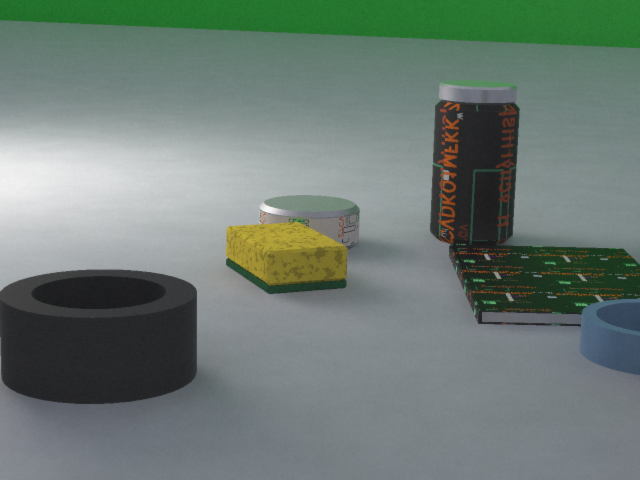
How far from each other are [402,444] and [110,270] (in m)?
0.237

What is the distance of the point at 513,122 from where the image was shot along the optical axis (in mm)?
1115

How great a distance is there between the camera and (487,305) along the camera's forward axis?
2.945ft

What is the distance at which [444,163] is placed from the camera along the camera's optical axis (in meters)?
1.122

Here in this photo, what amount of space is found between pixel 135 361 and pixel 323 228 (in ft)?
1.269

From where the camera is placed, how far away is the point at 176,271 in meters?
1.012

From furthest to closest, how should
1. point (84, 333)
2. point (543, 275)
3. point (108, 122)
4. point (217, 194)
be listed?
1. point (108, 122)
2. point (217, 194)
3. point (543, 275)
4. point (84, 333)

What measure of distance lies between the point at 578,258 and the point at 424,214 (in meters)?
0.243

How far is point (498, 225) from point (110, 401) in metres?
0.501

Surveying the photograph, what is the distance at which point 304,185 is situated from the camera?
1409 mm

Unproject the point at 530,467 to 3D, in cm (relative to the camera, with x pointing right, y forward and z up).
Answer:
(10.1, 63.6, -10.9)

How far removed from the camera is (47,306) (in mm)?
720

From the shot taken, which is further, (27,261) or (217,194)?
(217,194)

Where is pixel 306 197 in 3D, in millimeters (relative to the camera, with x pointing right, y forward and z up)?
(-12, 1141, 37)

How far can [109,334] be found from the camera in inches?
27.69

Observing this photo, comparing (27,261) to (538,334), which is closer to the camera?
(538,334)

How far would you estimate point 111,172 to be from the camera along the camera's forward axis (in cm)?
146.1
